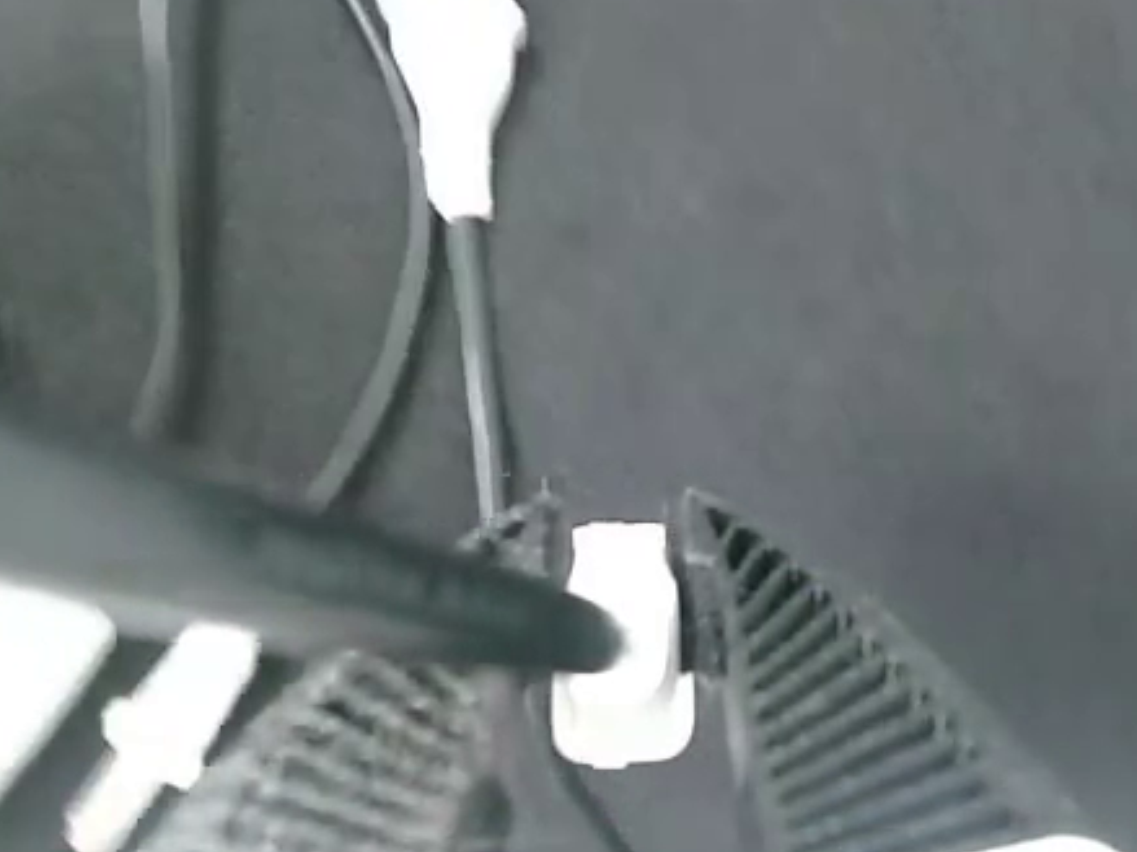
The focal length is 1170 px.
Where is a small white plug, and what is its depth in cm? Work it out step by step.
Location: (454, 29)
Edge pixels: (405, 75), (525, 43)
Size in the image = sqrt((525 - 405)^2 + (75 - 43)^2) = 124 px
Real size ≈ 2.3 cm
Distance from the camera = focal length * real size / size in the image = 1170 * 2.3 / 124 = 21.7 cm
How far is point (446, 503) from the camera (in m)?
0.20
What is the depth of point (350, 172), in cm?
21.6
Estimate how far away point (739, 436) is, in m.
0.21
